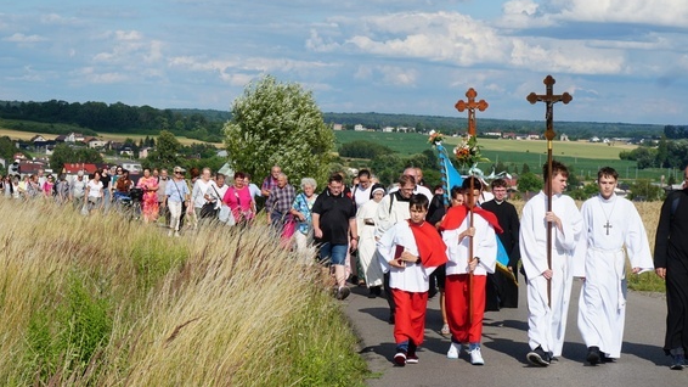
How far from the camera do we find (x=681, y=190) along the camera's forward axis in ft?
44.0

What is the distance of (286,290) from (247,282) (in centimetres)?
56

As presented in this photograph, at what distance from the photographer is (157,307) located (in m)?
11.2

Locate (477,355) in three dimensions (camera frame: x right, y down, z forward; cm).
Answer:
(134, 164, 1282)

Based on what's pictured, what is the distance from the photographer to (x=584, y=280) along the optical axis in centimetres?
1376

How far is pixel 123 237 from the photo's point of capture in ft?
59.8

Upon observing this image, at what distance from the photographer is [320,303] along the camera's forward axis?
49.3 ft

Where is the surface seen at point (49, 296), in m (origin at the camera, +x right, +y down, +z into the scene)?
(-2.65, 0.92, 11.33)

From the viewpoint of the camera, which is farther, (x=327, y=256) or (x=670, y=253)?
(x=327, y=256)

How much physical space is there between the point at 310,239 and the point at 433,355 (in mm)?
6660

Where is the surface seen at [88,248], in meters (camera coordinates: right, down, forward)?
(-3.01, 0.65, 14.83)

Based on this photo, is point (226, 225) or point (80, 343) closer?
point (80, 343)

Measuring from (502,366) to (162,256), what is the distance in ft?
17.3

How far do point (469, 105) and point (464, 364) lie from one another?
295 centimetres

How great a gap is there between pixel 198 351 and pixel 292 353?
2133 mm

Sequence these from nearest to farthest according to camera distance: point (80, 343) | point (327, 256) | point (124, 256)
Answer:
point (80, 343), point (124, 256), point (327, 256)

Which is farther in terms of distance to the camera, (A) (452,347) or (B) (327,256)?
(B) (327,256)

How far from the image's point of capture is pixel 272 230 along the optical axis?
1777 cm

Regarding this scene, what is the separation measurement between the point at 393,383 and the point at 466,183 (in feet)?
10.6

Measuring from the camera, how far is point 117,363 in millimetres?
8676

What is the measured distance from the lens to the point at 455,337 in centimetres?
1334

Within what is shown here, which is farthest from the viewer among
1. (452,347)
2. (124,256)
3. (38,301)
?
(124,256)

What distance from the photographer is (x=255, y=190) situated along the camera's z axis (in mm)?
26281
